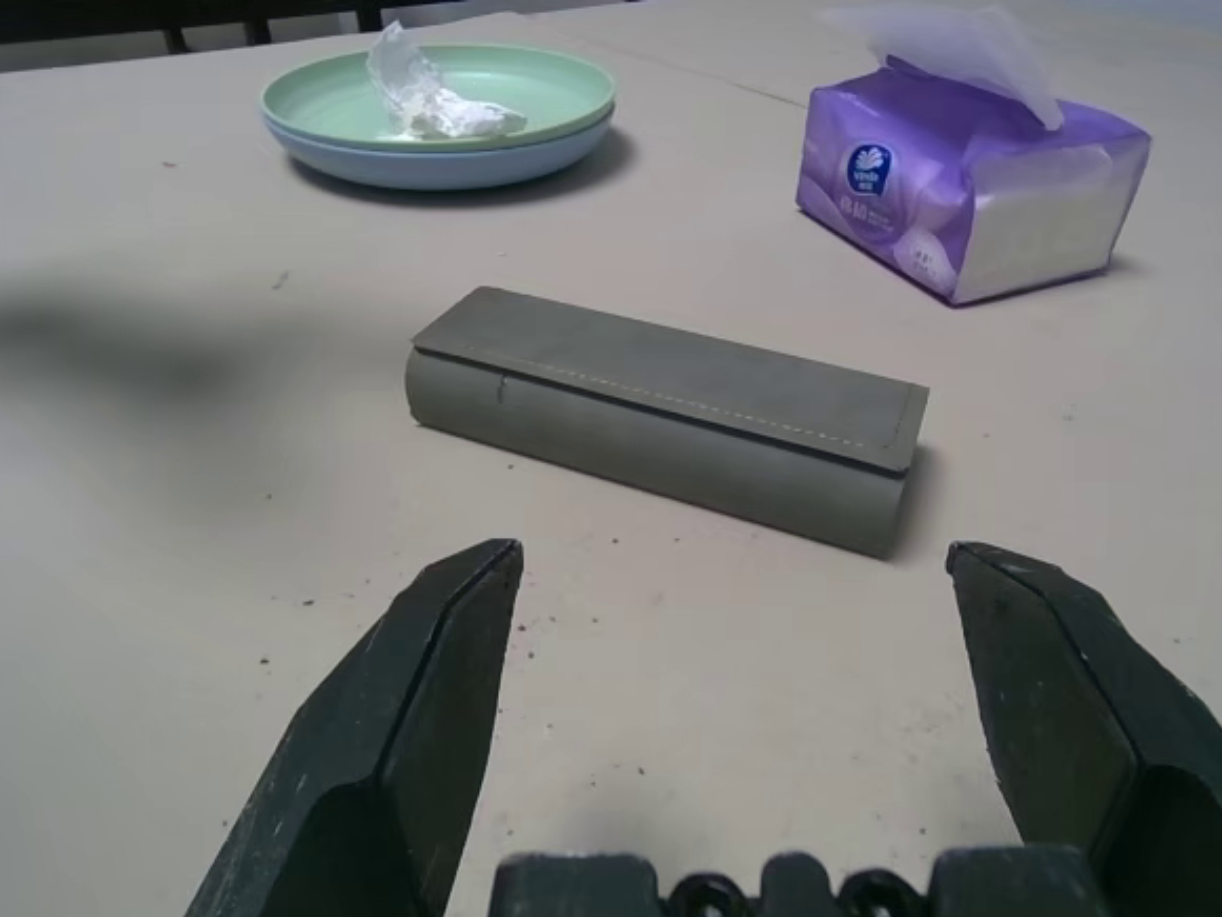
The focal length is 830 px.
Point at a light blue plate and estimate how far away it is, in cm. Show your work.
Pixel: (394, 169)
Edges: (291, 155), (588, 151)
Size in pixels = sqrt((588 - 291)^2 + (155 - 151)^2) = 297 px
Physical size: about 14.8 cm
Depth = focal length * physical size / size in pixels = 830 * 14.8 / 297 = 41.4 cm
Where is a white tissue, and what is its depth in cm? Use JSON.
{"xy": [428, 110], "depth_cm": 39.1}
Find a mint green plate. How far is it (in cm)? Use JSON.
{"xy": [324, 99], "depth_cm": 47.1}
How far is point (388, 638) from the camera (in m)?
0.093
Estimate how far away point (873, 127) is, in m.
0.353
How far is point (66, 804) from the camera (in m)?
0.154
